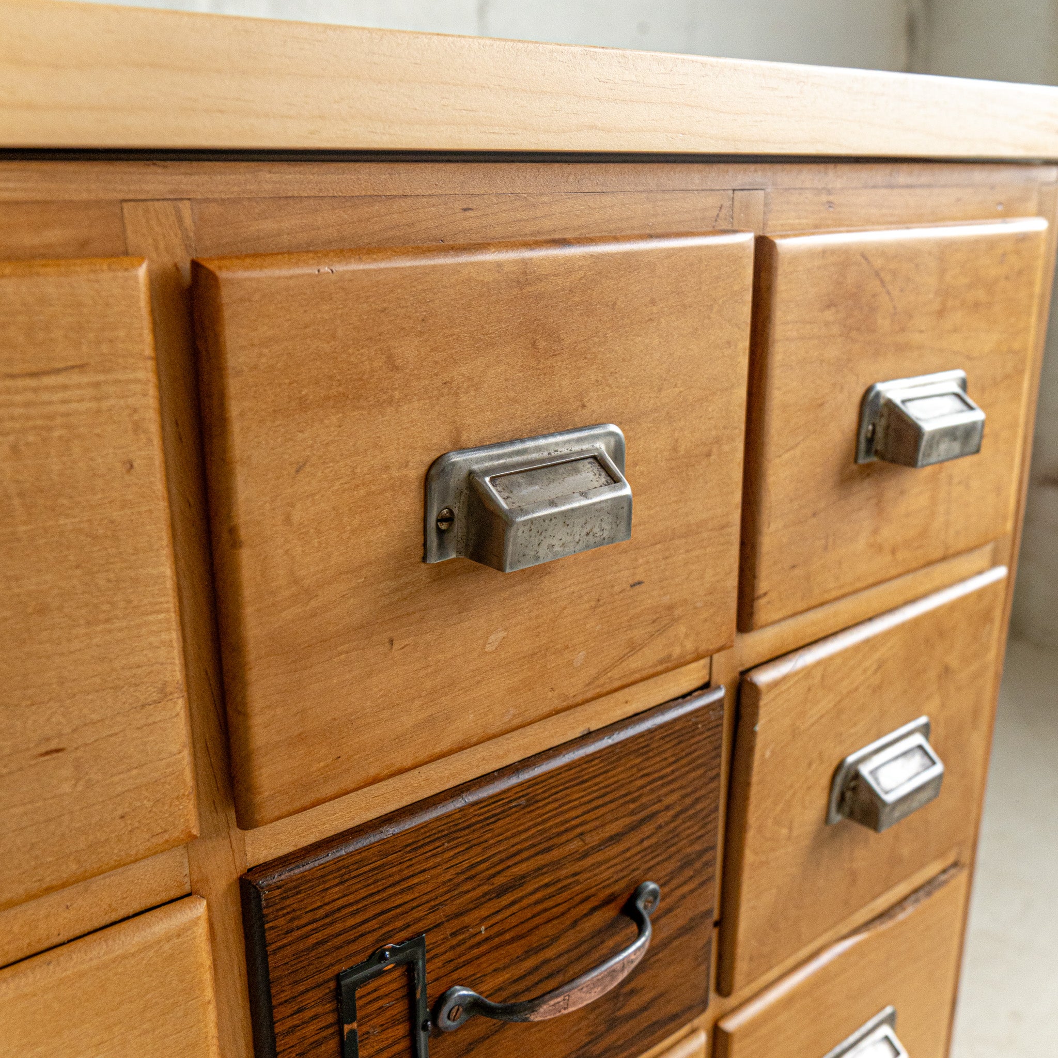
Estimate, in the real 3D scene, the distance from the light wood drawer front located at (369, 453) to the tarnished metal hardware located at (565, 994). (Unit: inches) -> ~9.9 in
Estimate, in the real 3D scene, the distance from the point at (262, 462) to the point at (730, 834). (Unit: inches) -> ~12.8 in
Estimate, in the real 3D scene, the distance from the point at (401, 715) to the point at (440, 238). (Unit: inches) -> ~6.9 in
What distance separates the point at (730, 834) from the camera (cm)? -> ~73.8 cm
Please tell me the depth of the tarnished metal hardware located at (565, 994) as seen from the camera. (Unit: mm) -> ~650 mm
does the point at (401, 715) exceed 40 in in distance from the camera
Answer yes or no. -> no
